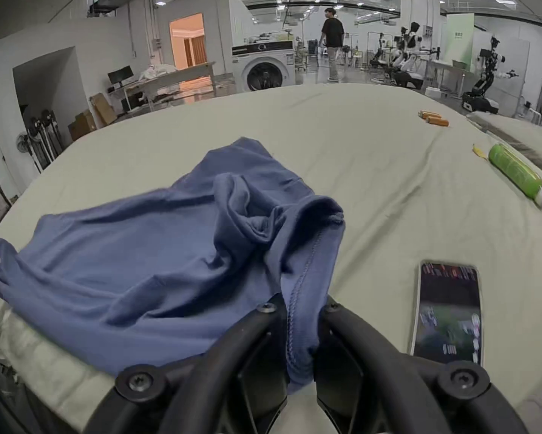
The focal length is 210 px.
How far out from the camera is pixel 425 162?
306 millimetres

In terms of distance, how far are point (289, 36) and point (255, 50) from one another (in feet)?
19.808

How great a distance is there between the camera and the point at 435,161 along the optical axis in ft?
1.003

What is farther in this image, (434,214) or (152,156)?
(152,156)

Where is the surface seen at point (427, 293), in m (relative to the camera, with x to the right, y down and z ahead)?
(0.138, 0.074, 0.152)

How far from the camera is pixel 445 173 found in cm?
27.6

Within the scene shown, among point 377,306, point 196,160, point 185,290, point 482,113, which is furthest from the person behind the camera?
point 482,113

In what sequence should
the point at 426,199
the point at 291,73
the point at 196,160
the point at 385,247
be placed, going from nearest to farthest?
the point at 385,247 → the point at 426,199 → the point at 196,160 → the point at 291,73

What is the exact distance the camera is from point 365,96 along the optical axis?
25.85 inches

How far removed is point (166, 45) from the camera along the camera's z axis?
186.95 inches

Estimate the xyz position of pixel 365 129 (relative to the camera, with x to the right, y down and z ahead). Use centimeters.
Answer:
(21.0, -19.6, 42.3)

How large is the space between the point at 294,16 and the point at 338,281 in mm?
8232

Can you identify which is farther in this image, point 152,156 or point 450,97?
point 450,97

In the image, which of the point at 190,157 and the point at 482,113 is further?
the point at 482,113

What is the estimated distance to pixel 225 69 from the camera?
5.532m

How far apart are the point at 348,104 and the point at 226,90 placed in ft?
15.498

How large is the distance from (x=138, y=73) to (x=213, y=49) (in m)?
2.385

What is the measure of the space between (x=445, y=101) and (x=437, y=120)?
13.008ft

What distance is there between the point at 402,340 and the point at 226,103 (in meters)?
0.869

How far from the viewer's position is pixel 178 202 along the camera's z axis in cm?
21.3

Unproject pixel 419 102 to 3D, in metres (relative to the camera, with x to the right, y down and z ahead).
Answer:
(0.562, -0.443, 0.609)

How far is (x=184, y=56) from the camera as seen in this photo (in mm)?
5338

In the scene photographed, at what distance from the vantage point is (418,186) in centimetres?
26.2
